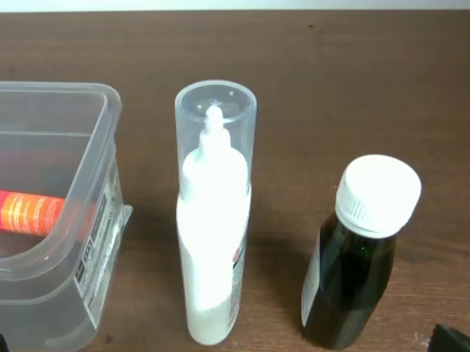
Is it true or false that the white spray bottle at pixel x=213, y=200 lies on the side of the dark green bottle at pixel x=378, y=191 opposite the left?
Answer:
False.
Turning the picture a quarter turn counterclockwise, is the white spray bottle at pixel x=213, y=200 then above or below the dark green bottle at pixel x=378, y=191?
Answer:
Below.
